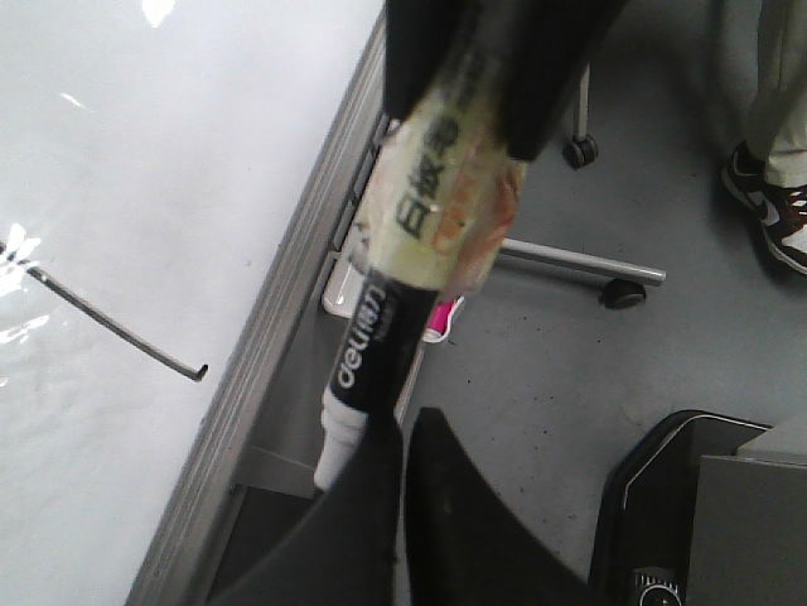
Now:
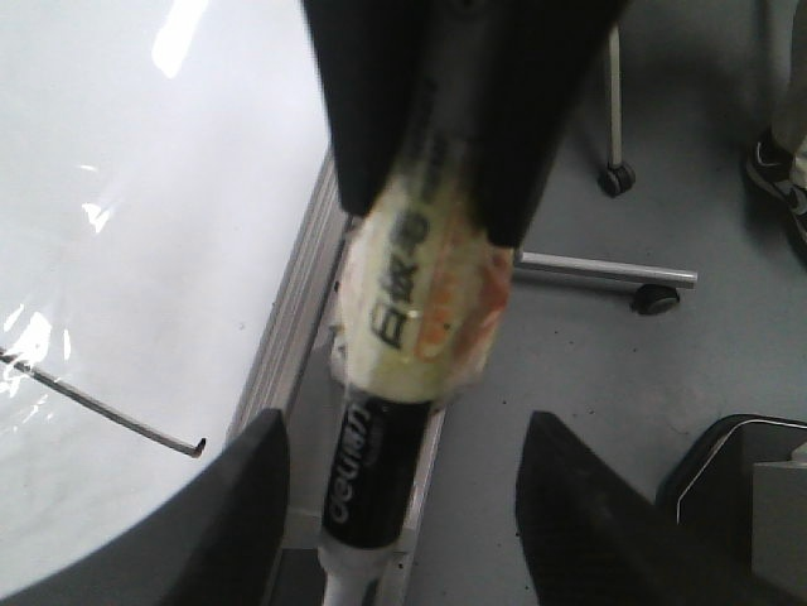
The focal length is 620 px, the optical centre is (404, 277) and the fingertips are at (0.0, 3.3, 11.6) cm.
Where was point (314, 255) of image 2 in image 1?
[322, 202]
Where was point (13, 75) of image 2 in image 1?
out of view
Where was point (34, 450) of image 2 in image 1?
[45, 357]
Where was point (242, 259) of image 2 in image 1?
[253, 199]
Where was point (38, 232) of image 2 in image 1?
[61, 150]
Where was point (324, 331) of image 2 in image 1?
[322, 280]
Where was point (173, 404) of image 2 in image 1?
[179, 329]
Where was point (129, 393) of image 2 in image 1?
[138, 313]
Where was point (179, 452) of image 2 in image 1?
[182, 375]
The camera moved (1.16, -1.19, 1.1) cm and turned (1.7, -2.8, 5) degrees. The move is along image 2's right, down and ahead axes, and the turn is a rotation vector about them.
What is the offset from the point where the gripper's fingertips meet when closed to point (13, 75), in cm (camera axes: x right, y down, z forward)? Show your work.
In image 1: out of view, so can't triangulate
Depth by eye ≈ 19.7 cm
Right of the camera = (x - centre x) * depth / focal length = (13 - 404) * 19.7 / 620 = -12.4 cm
Down from the camera = (y - centre y) * depth / focal length = (75 - 277) * 19.7 / 620 = -6.4 cm
From the fingertips = (right, down, depth) - fingertips = (-12.4, -6.4, 19.7) - (0.0, 3.3, 11.6) = (-12.4, -9.7, 8.1) cm
Is that point where the fingertips would close? no
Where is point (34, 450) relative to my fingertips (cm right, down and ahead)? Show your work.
In image 1: (45, 357)
Lens distortion: small
With the camera's turn undone = (45, 357) rotated by (-1.7, 2.8, -5) degrees = (92, 403)
Parallax in x = 92 - 34 = 58 px
Pixels from centre = 92 - 404 = -312 px
Depth = (focal length * move right - pixels from centre * move ahead) / parallax = (620 * 1.16 - (-312) * 1.1) / 58 = (719.2 - (-343.2)) / 58 = 1062.4 / 58 = 18.3 cm
Right of the camera ≈ -10.8 cm
Down from the camera ≈ 5.0 cm
From the fingertips = (right, down, depth) - fingertips = (-10.8, 5.0, 18.3) - (0.0, 3.3, 11.6) = (-10.8, 1.7, 6.7) cm
Is that point where the fingertips would close? no
